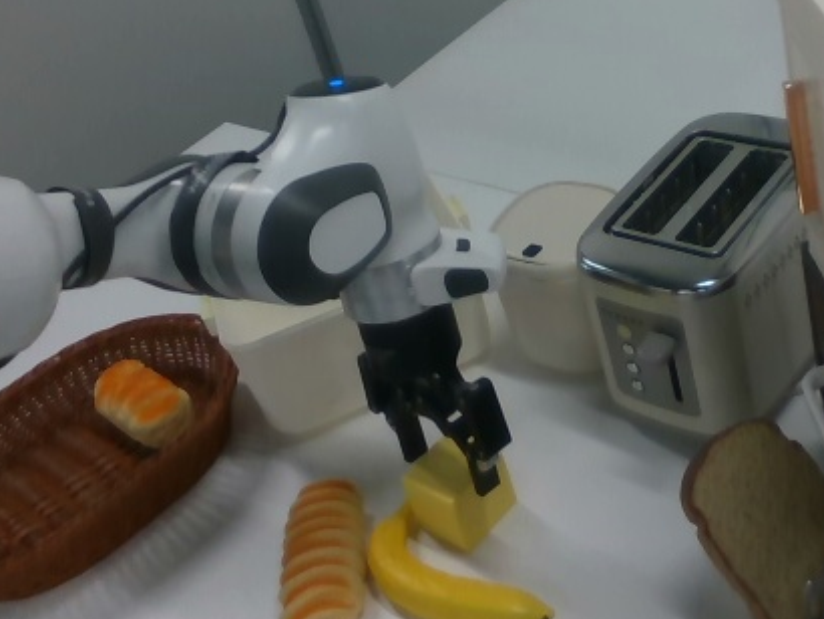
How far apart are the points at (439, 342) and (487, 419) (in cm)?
6.9
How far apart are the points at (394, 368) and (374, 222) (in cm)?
14.4
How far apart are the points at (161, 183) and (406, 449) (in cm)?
32.4
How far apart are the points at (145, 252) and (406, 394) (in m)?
0.247
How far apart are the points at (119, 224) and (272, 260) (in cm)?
11.7
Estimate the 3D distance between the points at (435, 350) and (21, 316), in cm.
35.7
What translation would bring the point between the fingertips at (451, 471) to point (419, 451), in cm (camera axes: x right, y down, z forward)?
-2.9, -1.0, 3.0
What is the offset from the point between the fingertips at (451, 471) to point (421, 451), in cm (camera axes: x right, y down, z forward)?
-2.8, -1.0, 3.2
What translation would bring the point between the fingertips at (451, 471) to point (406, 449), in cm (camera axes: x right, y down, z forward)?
-3.9, -1.4, 2.1
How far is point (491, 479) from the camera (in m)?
0.966
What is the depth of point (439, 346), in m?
0.932
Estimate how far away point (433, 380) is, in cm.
94.2
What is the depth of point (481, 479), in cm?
96.5
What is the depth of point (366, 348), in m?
0.942
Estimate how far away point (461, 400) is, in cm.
91.9
